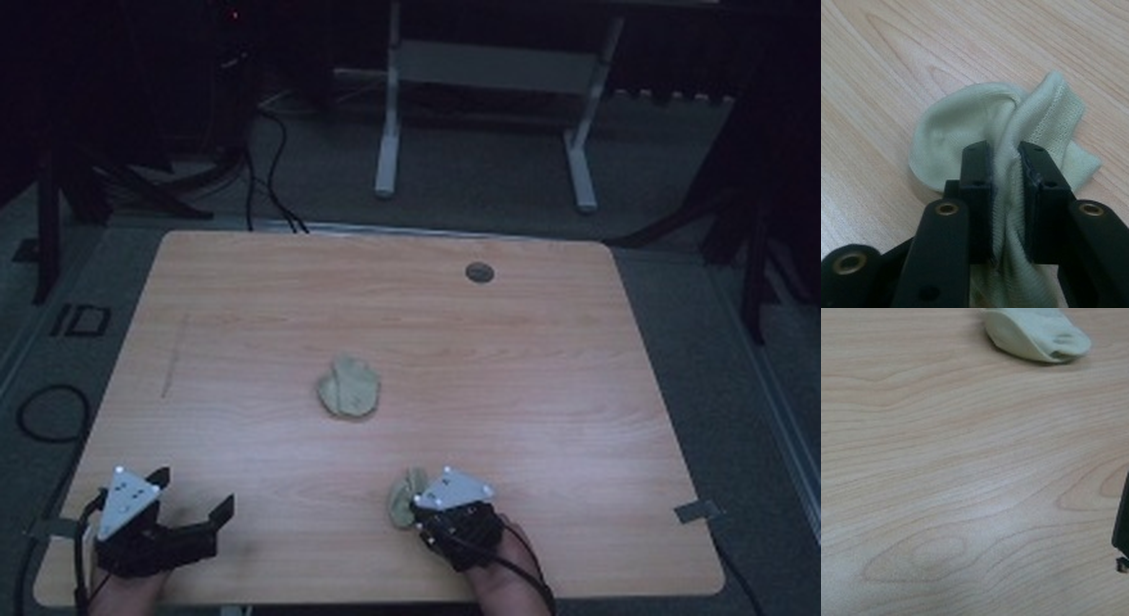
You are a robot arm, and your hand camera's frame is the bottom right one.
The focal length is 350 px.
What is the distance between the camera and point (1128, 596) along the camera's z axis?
151 millimetres

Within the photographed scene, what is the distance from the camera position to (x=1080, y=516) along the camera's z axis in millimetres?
174

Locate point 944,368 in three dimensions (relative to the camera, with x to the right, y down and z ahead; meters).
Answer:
(-0.022, -0.064, 0.238)

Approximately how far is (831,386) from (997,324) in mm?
132

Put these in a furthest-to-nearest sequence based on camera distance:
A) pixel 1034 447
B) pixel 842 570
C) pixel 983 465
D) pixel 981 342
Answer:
pixel 981 342
pixel 1034 447
pixel 983 465
pixel 842 570

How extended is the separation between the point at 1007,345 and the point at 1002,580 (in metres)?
0.182

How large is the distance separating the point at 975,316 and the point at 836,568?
0.257 meters

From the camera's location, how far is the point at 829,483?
0.488ft

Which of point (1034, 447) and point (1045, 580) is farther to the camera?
point (1034, 447)

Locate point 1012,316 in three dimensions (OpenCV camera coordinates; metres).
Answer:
(0.026, -0.106, 0.259)

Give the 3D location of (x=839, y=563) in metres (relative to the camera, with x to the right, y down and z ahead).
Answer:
(-0.052, 0.039, 0.125)

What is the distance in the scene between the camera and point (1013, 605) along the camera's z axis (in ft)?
0.439

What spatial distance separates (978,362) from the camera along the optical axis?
0.254m

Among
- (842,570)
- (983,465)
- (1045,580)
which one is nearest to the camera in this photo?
(842,570)

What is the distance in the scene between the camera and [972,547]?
0.147 m

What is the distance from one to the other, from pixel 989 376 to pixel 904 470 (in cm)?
10.9

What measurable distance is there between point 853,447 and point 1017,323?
0.156 metres

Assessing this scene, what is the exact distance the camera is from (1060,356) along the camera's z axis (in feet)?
0.889

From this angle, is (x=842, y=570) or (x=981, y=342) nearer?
(x=842, y=570)

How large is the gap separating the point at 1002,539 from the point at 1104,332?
0.876 ft

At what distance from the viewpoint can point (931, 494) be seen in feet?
0.525

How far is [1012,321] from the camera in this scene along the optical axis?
0.256m

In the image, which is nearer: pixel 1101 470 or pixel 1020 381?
pixel 1101 470
